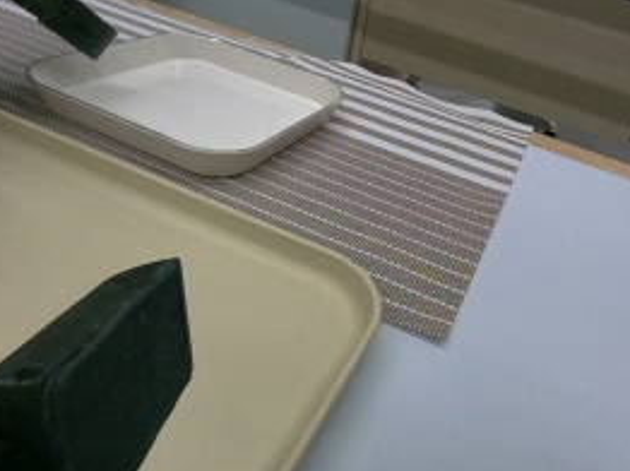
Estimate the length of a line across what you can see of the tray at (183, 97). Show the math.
Physical span: about 15.3 cm
Edges: (62, 55), (296, 138)
Span in the image = sqrt((296 - 62)^2 + (138 - 55)^2) = 248 px
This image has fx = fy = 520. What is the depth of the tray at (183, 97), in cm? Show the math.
Distance = focal length * physical span / span in the image = 520 * 15.3 / 248 = 32.1 cm
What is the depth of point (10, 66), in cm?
33.0
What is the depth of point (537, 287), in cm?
25.5
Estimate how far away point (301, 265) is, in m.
0.22
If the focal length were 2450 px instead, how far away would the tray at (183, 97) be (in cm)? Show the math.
Distance = focal length * physical span / span in the image = 2450 * 15.3 / 248 = 151.1 cm
